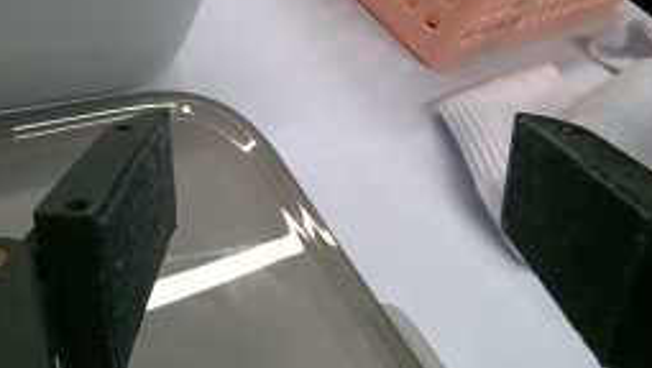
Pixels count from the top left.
Input: Which of the surface at [558, 238] or the surface at [297, 364] is the shorter distance from the camera?
Output: surface at [558, 238]
Input: From the camera's point of view, which is nearer: the surface at [111, 106] or the surface at [359, 103]?
Output: surface at [111, 106]
Input: need distance the surface at [359, 103] to the surface at [297, 364]
Give it in meters. Leave out the unit.
Output: 0.124
Input: How far is the surface at [315, 215] from where the picture was taken? Give it in meters. Leave out the unit.
Output: 0.191
Input: Identify the one closer to the camera: the surface at [39, 177] or the surface at [632, 34].
Output: surface at [39, 177]
Input: How far is the surface at [39, 177] located from the surface at [111, 106]? Give it in meters. Leave out the unit.
Output: 0.035
Input: The surface at [632, 34] is how far from the surface at [315, 215]? Give it in meters. Leave out the unit.
Output: 0.324
